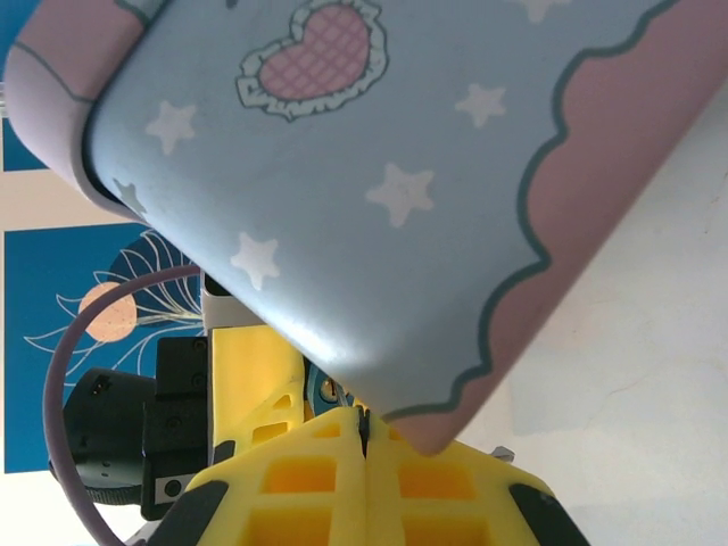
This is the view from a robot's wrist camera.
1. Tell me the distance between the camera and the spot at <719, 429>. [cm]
16.4 cm.
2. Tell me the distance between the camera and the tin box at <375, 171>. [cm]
4.8 cm.
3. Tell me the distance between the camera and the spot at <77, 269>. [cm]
78.1 cm.
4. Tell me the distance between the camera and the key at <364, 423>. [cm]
8.3 cm.
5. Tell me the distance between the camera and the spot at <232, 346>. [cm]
12.9 cm.
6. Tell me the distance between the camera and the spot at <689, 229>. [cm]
17.1 cm.
